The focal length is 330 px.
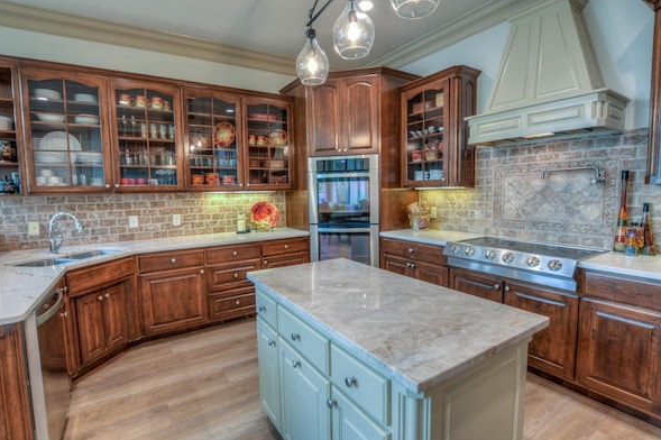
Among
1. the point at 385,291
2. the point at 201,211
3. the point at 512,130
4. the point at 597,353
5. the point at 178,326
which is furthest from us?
the point at 201,211

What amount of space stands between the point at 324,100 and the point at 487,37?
170 cm

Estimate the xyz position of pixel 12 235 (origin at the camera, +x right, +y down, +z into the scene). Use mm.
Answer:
(-2821, 134, 2837)

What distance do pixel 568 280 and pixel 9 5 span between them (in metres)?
4.80

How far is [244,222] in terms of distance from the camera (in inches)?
150

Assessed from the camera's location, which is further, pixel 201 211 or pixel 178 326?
pixel 201 211

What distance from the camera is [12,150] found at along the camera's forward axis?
2656 mm

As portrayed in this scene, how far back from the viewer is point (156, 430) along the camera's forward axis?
1941mm

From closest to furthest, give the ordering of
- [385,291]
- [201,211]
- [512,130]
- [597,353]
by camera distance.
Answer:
[385,291], [597,353], [512,130], [201,211]

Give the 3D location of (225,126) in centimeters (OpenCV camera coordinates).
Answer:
(-118, -104, 362)

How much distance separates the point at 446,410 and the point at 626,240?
2226mm

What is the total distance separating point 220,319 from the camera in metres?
3.36

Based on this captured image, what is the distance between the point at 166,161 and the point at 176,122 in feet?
1.31

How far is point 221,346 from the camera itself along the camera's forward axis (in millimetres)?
2961

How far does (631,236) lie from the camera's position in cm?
234

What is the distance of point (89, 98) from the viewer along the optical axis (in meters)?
2.90

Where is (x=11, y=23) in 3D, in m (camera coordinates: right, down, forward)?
(-2.76, -1.70, 2.76)

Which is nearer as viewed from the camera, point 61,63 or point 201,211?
point 61,63

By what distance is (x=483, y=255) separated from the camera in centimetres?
268

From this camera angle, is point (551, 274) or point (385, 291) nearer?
point (385, 291)

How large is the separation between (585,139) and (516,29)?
104 centimetres

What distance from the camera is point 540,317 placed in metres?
1.28

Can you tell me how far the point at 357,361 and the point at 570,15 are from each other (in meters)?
2.88
